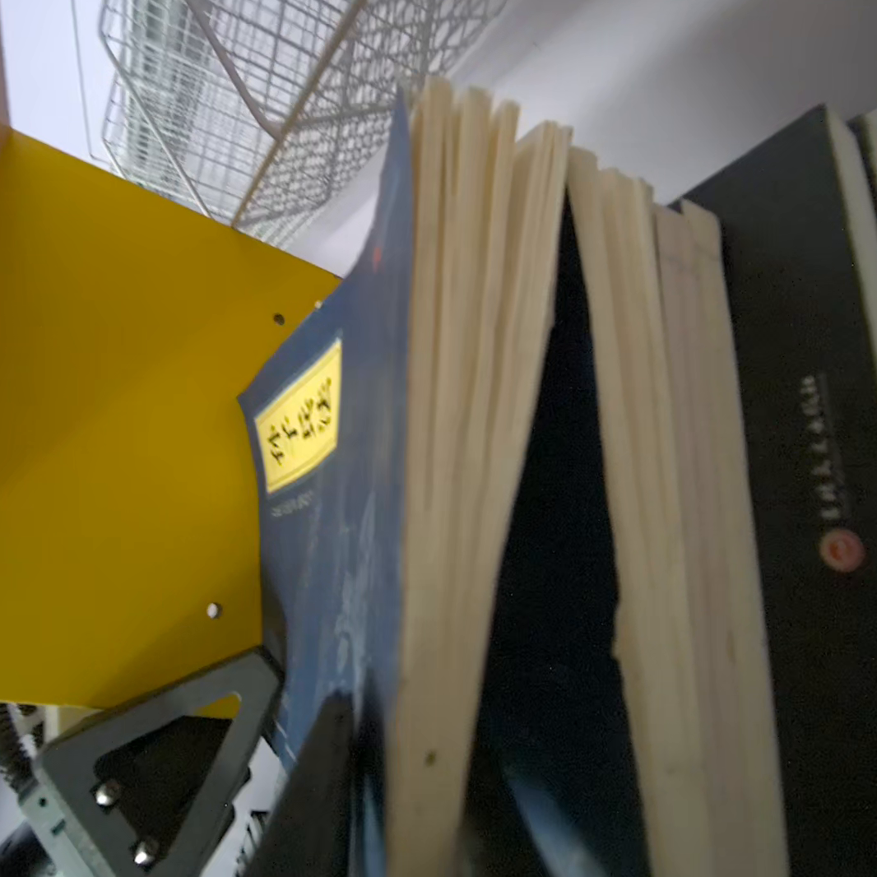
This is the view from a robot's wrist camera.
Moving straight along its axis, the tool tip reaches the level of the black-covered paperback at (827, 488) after 1.7cm.
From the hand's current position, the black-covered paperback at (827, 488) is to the right.
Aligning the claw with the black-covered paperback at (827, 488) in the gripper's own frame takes 7.6cm to the right and 3.3cm up.
